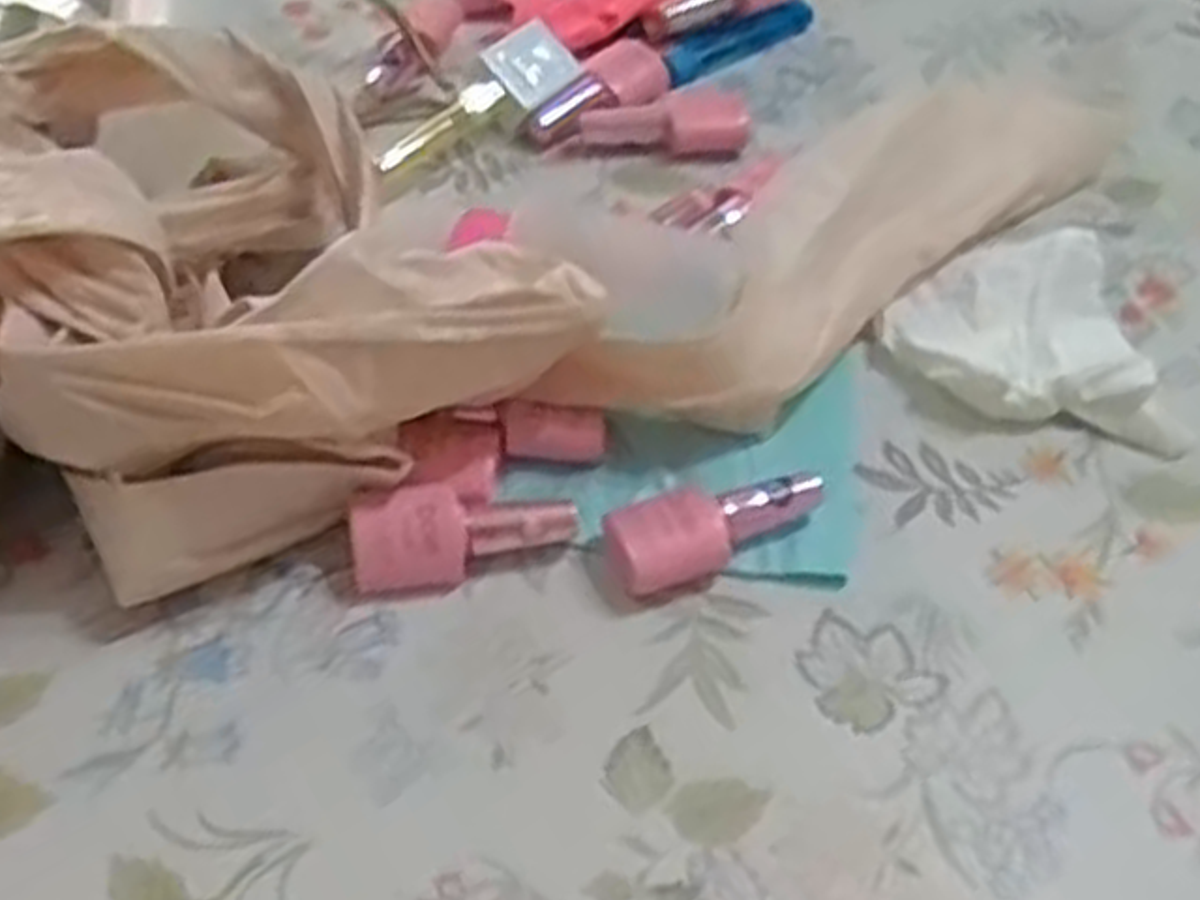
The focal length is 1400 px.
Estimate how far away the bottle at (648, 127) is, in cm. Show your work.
Edges: (576, 123), (751, 123)
Physical span ≈ 7.4 cm
Span in the image = 751 - 576 = 175 px
Distance from the camera = focal length · physical span / span in the image = 1400 · 7.4 / 175 = 59.2 cm
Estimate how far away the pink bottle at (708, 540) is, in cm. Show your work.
Edges: (609, 559), (823, 491)
Physical span ≈ 7.2 cm
Span in the image = √((823 - 609)² + (559 - 491)²) = 225 px
Distance from the camera = focal length · physical span / span in the image = 1400 · 7.2 / 225 = 44.8 cm
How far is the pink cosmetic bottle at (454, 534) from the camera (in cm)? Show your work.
Edges: (350, 546), (578, 521)
Physical span ≈ 7.3 cm
Span in the image = √((578 - 350)² + (546 - 521)²) = 229 px
Distance from the camera = focal length · physical span / span in the image = 1400 · 7.3 / 229 = 44.6 cm
